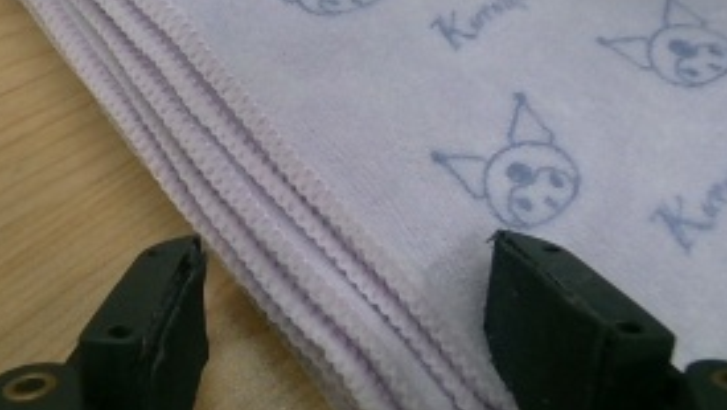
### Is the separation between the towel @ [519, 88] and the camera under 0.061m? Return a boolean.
false

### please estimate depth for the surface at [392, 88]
about 11cm

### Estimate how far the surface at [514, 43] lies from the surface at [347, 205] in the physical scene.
about 5cm

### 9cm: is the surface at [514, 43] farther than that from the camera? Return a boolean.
true

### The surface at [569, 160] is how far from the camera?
about 11cm

